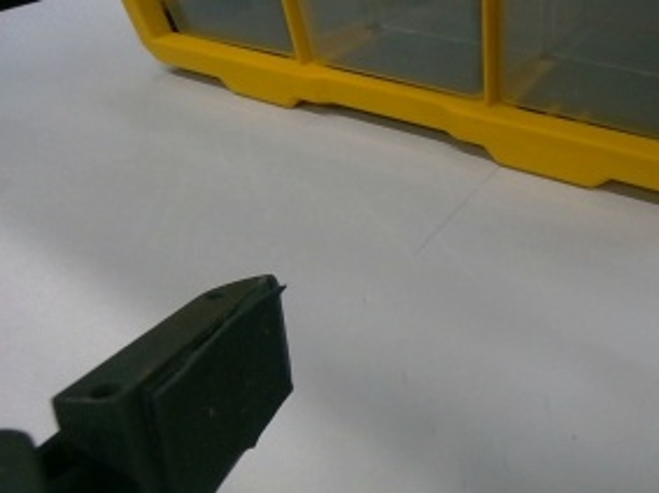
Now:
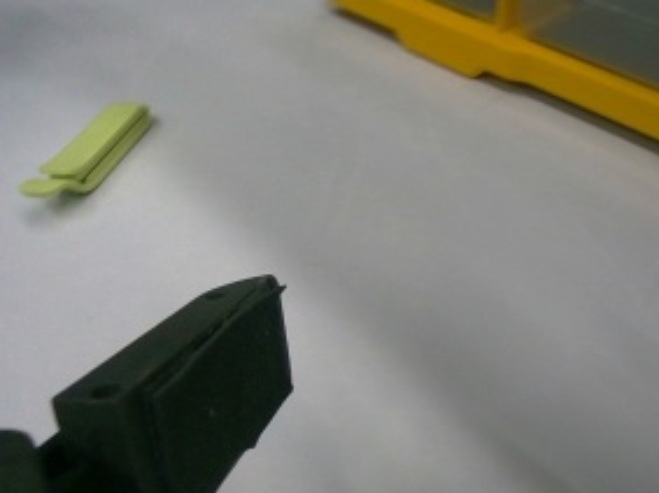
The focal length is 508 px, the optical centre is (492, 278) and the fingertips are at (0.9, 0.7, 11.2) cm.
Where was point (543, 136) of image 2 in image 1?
[348, 144]
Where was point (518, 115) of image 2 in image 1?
[327, 130]
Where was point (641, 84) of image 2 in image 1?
[416, 87]
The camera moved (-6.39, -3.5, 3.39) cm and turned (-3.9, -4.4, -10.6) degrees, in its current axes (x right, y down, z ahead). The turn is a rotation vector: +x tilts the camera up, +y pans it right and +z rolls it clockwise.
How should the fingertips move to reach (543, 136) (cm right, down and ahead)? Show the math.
Match in image 1: (348, 144)
Lens distortion: small
Without the rotation = (348, 144) rotated by (3.9, 4.4, 10.6) degrees = (417, 88)
Parallax in x = 417 - 543 = -126 px
Pixels from centre = 417 - 492 = -75 px
Depth = (focal length * move right - pixels from centre * move ahead) / parallax = (508 * (-6.39) - (-75) * 3.39) / (-126) = (-3246.12 - (-254.25)) / (-126) = -2991.87 / (-126) = 23.7 cm
Right of the camera = (x - centre x) * depth / focal length = (543 - 492) * 23.7 / 508 = 2.4 cm
Down from the camera = (y - centre y) * depth / focal length = (136 - 278) * 23.7 / 508 = -6.6 cm
Offset = (right, down, depth) - fingertips = (2.4, -6.6, 23.7) - (0.9, 0.7, 11.2) = (1.5, -7.3, 12.5) cm
Is that point where the fingertips would close? no
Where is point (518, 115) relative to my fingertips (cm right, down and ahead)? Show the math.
Match in image 1: (327, 130)
Lens distortion: small
Without the rotation = (327, 130) rotated by (3.9, 4.4, 10.6) degrees = (399, 71)
Parallax in x = 399 - 518 = -119 px
Pixels from centre = 399 - 492 = -93 px
Depth = (focal length * move right - pixels from centre * move ahead) / parallax = (508 * (-6.39) - (-93) * 3.39) / (-119) = (-3246.12 - (-315.27)) / (-119) = -2930.85 / (-119) = 24.6 cm
Right of the camera = (x - centre x) * depth / focal length = (518 - 492) * 24.6 / 508 = 1.3 cm
Down from the camera = (y - centre y) * depth / focal length = (115 - 278) * 24.6 / 508 = -7.9 cm
Offset = (right, down, depth) - fingertips = (1.3, -7.9, 24.6) - (0.9, 0.7, 11.2) = (0.4, -8.6, 13.4) cm
Is that point where the fingertips would close? no
